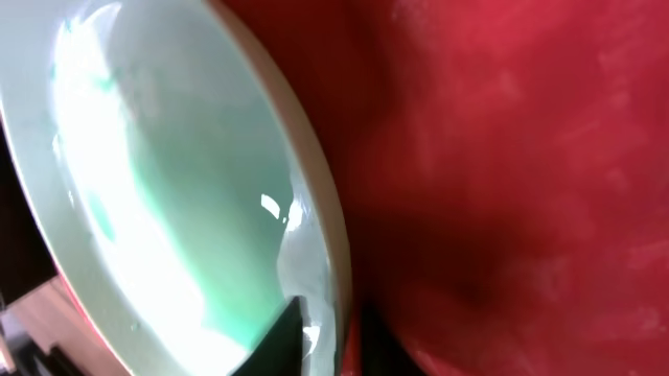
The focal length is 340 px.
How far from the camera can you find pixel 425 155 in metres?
0.075

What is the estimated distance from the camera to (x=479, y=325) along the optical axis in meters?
0.081

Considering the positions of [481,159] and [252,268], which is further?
[252,268]

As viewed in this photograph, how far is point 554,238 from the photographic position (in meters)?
0.066

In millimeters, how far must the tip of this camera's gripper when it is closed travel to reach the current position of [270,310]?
35

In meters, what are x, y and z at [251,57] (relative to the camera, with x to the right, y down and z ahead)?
(-0.021, -0.034, 0.089)

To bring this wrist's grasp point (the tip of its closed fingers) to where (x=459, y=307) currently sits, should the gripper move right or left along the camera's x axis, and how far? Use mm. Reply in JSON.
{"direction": "right", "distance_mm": 31}

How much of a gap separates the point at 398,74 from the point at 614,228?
50mm

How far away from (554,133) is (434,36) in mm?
29

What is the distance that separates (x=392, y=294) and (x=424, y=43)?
0.063m

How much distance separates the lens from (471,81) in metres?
0.066

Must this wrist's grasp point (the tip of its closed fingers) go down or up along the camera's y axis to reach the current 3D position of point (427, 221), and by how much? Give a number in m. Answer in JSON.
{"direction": "up", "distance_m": 0.027}

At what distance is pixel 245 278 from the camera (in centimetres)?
12.5

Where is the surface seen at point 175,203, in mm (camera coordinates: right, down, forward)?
(-61, 6, 132)

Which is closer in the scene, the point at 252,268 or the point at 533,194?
the point at 533,194

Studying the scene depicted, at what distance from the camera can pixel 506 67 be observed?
0.062 metres

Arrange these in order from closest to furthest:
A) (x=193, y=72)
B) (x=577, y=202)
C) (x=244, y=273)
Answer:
(x=577, y=202), (x=193, y=72), (x=244, y=273)

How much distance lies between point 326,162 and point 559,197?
53 mm

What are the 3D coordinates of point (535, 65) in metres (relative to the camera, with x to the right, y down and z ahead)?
(0.036, -0.021, 0.059)

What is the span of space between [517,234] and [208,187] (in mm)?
97

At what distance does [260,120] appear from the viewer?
9.7 cm

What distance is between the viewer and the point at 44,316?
345 millimetres

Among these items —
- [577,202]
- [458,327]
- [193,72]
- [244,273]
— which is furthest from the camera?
[244,273]

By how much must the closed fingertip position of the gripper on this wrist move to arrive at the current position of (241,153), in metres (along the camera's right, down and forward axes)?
(-0.028, -0.046, 0.012)

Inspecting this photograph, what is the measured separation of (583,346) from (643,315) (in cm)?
1.3

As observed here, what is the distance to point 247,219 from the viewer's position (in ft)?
0.382

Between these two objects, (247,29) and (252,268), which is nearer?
(247,29)
